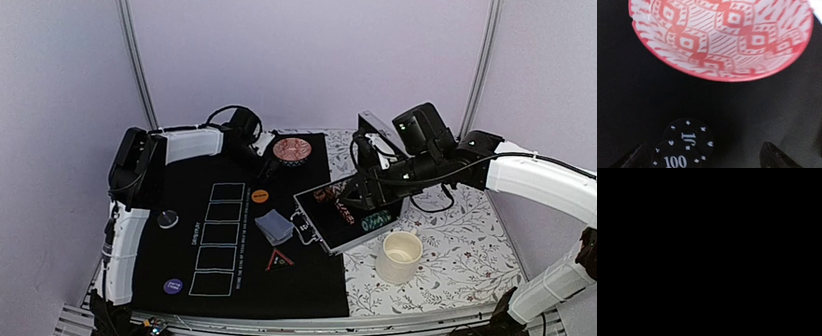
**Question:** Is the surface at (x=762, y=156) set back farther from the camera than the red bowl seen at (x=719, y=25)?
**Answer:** no

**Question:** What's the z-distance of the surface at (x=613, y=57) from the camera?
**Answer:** roughly 12.2 centimeters

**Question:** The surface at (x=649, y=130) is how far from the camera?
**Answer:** roughly 11.6 centimeters

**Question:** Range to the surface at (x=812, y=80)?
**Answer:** roughly 12.8 centimeters

